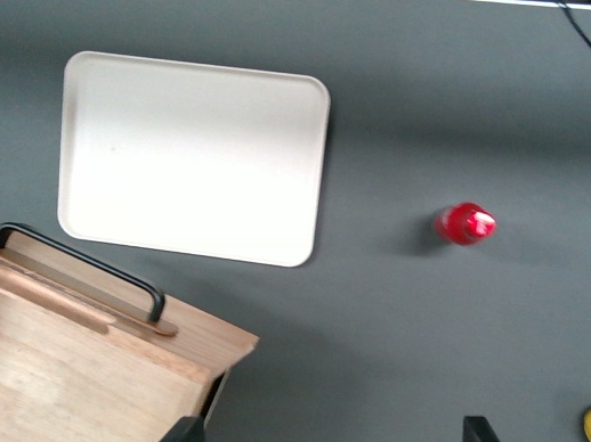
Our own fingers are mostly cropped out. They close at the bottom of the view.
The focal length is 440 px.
**how far in front of the tool tip is the handle seen at (7, 228), along the approach
A. 160.5 centimeters B. 46.3 centimeters C. 86.2 centimeters D. 24.8 centimeters**
D. 24.8 centimeters

**Would lining up on the handle seen at (7, 228) mean heading right?
A. No B. Yes**
A. No

